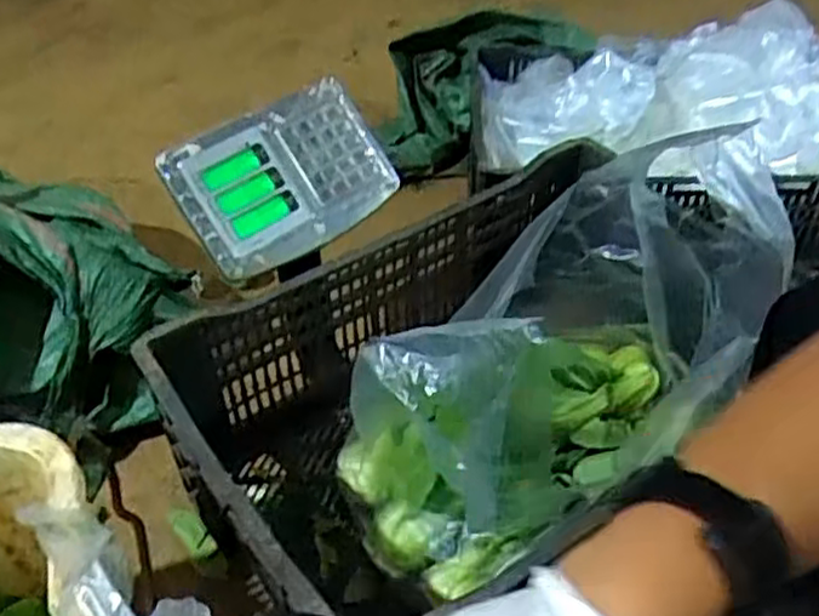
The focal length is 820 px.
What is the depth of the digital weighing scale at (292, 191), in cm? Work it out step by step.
Endpoints: (189, 224), (376, 139)
Physical size ≈ 22.5 cm
Apparent size = sqrt((376 - 189)^2 + (224 - 139)^2) = 205 px
Distance from the camera = focal length * physical size / apparent size = 820 * 22.5 / 205 = 90.0 cm
